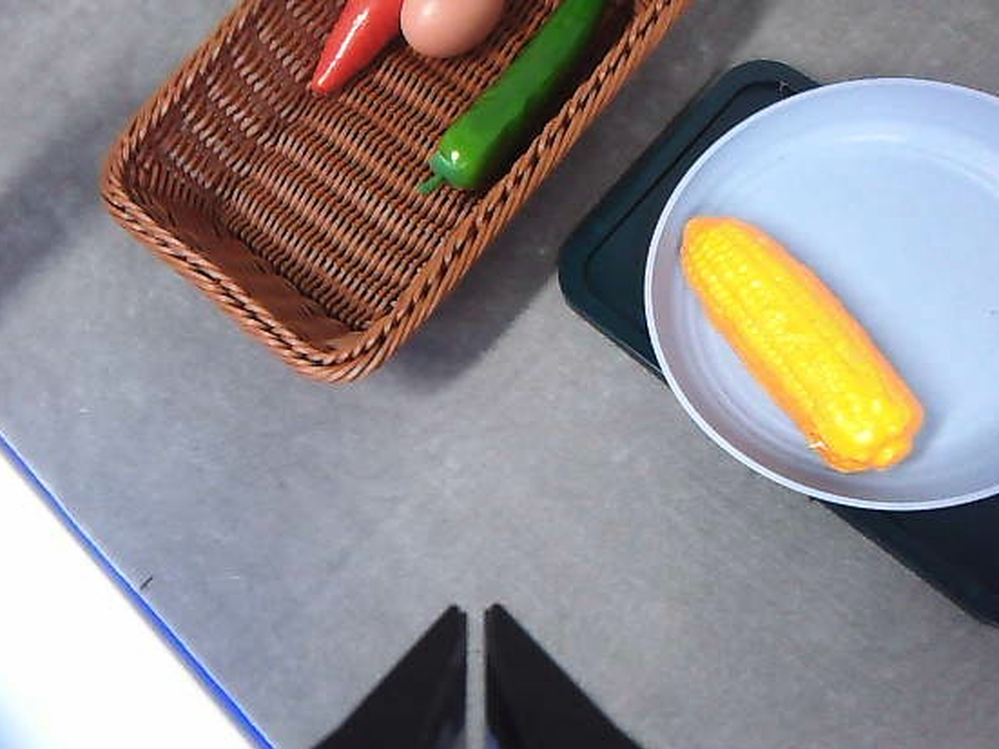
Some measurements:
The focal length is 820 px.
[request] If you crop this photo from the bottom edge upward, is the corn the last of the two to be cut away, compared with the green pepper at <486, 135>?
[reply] No
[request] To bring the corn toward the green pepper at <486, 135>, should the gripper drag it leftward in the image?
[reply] Yes
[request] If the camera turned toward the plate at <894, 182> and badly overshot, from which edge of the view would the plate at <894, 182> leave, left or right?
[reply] Left
